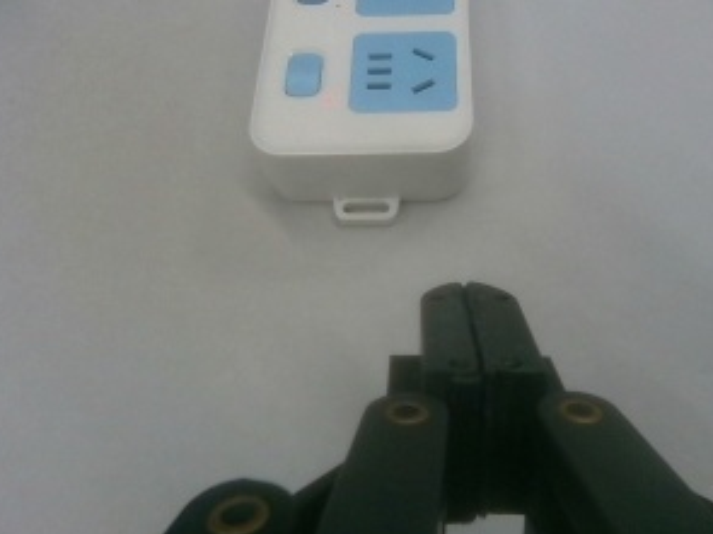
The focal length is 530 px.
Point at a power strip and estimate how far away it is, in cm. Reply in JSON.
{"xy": [363, 90], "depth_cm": 16.8}
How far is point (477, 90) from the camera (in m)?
0.203
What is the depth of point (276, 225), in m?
0.182
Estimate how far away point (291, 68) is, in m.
0.173
